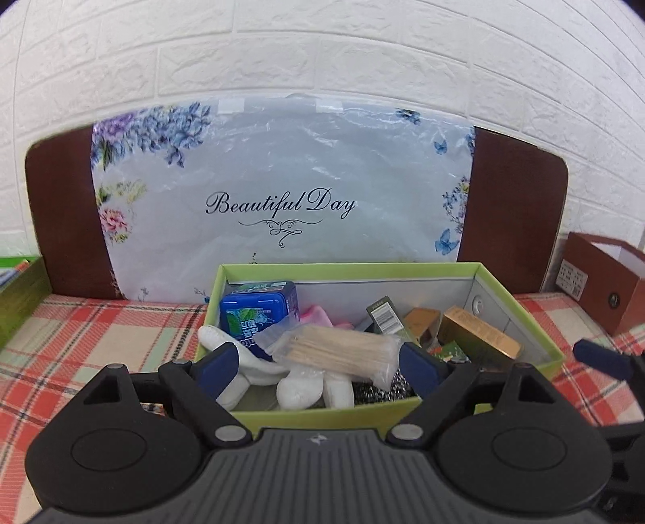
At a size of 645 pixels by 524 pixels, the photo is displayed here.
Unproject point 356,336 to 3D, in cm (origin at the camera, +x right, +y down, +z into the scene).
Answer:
(2.7, 4.5, 20.9)

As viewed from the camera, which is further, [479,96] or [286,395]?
[479,96]

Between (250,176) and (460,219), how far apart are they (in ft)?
0.87

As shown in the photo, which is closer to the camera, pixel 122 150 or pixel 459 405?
pixel 459 405

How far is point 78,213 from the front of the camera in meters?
0.30

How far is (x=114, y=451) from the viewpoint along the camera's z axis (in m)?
0.04

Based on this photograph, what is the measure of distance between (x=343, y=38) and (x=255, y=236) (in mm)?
261

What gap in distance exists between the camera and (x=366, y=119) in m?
0.30

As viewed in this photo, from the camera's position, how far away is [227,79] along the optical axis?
27.9 cm

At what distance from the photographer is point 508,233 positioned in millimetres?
373

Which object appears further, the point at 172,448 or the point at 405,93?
the point at 405,93

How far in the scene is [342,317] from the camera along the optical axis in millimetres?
307

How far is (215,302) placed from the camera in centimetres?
22.7

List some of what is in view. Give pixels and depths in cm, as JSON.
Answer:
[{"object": "green box", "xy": [323, 414], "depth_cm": 14.7}, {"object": "toothpick bag", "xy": [335, 353], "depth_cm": 19.3}]

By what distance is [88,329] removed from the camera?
29.7 cm

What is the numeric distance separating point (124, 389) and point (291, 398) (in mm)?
95

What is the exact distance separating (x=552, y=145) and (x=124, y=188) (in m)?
0.61

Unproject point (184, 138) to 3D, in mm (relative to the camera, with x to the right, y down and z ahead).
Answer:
(-148, -149, 284)
